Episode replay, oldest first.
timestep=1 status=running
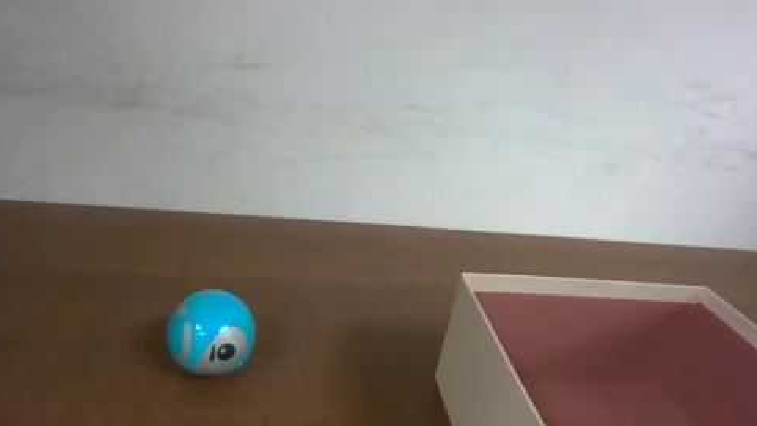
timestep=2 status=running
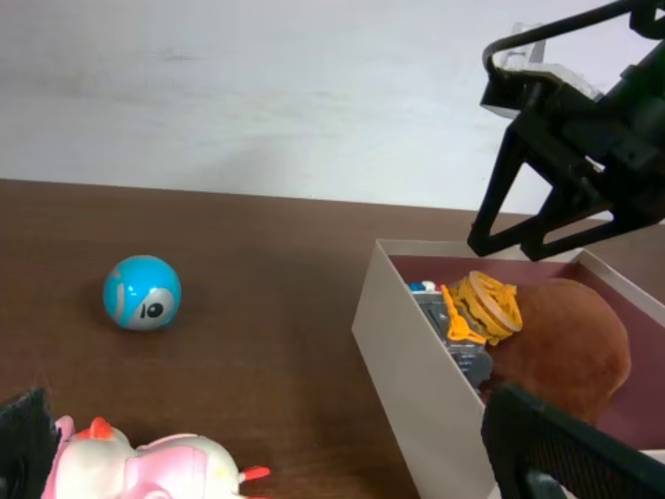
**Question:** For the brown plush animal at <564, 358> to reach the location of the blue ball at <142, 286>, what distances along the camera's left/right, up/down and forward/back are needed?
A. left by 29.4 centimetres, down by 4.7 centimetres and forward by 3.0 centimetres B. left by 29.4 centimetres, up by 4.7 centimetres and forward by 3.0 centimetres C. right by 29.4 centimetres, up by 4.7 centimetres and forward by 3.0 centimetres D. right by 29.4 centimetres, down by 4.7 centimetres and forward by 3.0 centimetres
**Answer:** B. left by 29.4 centimetres, up by 4.7 centimetres and forward by 3.0 centimetres

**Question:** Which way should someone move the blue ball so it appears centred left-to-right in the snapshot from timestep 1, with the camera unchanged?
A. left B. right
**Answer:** B. right

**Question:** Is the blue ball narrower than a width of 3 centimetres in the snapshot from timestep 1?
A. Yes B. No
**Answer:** B. No

